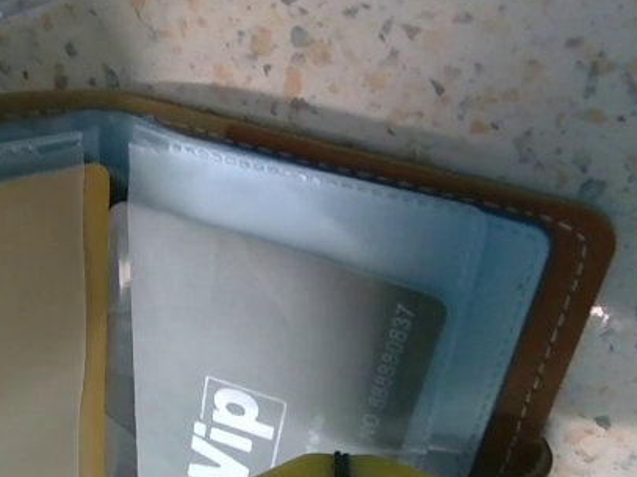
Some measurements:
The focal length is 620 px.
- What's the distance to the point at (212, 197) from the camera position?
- 10 centimeters.
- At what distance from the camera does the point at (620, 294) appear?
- 9 centimeters.
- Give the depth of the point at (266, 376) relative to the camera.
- 10 centimeters.
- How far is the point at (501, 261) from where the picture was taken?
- 9 centimeters.
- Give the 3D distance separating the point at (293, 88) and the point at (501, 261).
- 4 centimeters.
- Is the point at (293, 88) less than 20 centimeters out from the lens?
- Yep.
